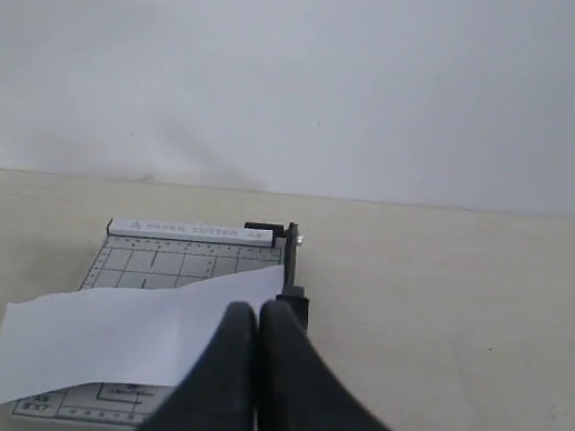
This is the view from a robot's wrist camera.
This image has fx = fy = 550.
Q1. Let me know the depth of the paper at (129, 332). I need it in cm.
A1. 43.7 cm

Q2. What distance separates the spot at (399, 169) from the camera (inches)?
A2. 25.4 in

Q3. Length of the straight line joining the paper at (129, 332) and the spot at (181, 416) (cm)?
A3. 38.5 cm

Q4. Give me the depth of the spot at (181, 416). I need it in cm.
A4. 7.5 cm

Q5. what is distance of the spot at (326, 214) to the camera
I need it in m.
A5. 0.649 m

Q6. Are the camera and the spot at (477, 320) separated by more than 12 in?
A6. Yep

